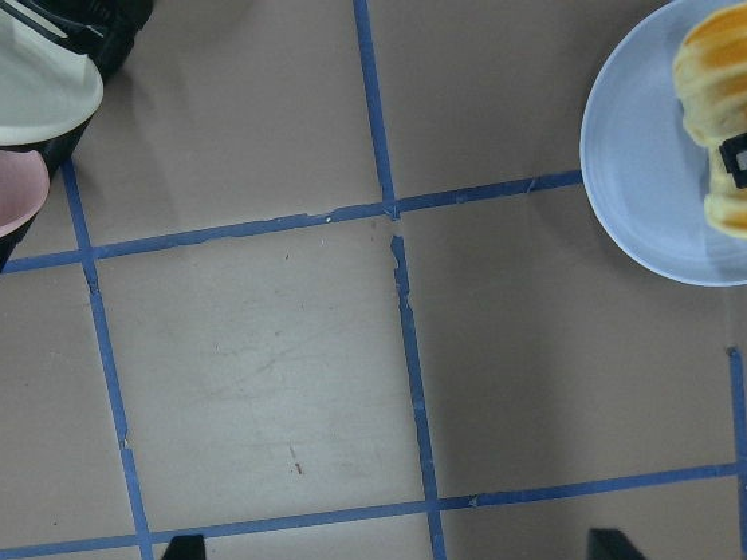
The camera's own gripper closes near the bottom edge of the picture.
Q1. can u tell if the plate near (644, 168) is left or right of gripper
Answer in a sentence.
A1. To bring the tool in line with the plate near (644, 168), nudge it right.

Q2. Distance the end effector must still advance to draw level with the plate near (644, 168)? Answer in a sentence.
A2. In the pointing direction, the distance still to close between the jaws and the plate near (644, 168) is 30.5cm.

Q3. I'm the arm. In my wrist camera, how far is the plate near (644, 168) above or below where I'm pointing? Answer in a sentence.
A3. In the tool frame, the up-or-down offset from the tool line to the plate near (644, 168) is 13.6cm up.

